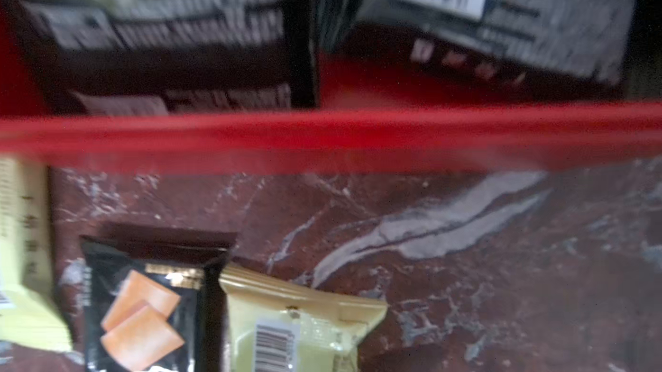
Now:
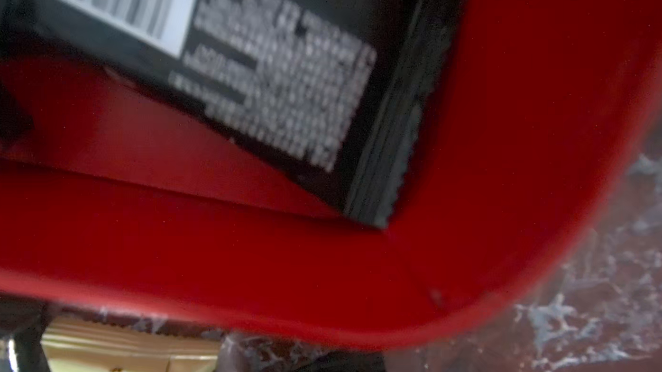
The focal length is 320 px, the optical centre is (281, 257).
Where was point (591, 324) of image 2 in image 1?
out of view
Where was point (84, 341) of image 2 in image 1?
[257, 283]
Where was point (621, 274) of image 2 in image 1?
out of view
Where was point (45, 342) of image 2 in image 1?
[223, 280]
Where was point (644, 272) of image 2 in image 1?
out of view
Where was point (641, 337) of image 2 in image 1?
out of view
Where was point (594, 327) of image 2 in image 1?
out of view
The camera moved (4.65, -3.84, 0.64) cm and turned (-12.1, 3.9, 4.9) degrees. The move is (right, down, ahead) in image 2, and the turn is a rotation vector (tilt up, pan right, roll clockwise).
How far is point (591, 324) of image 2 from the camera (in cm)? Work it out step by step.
Same point in image 1: out of view, so can't triangulate
Depth by eye ~ 10.0 cm
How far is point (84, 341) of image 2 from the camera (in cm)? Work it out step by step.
Same point in image 1: (257, 283)
Lens distortion: small
Without the rotation = (257, 283) rotated by (12.1, -3.9, -4.9) degrees = (234, 218)
Shift in x = 234 - 84 = 150 px
Pixels from centre = 234 - 281 = -47 px
Depth = (focal length * move right - pixels from centre * move ahead) / shift = (320 * 4.65 - (-47) * 0.64) / 150 = (1488 - (-30.08)) / 150 = 1518.08 / 150 = 10.1 cm
